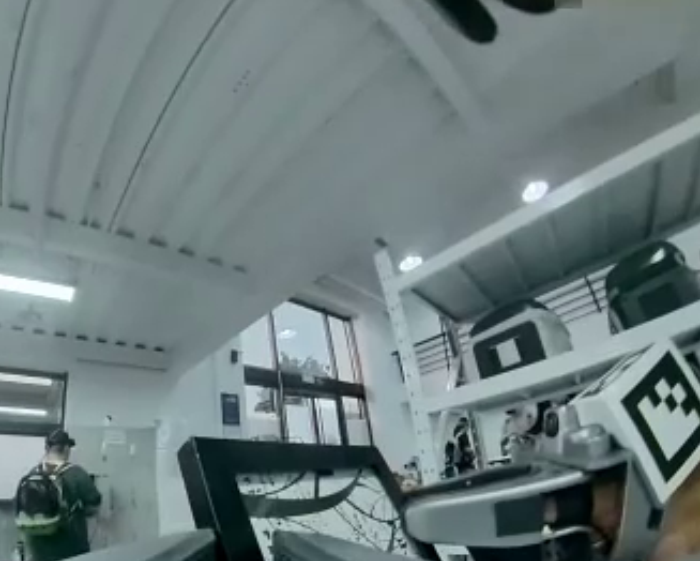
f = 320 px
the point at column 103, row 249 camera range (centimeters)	176.1
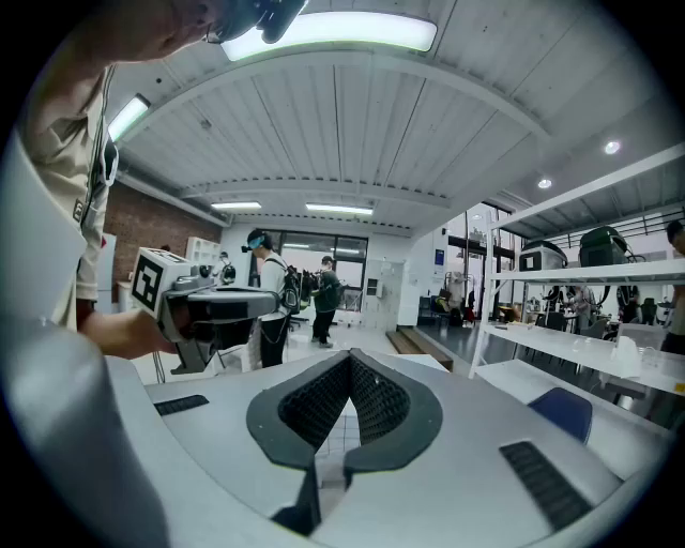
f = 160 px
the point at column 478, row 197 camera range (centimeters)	192.0
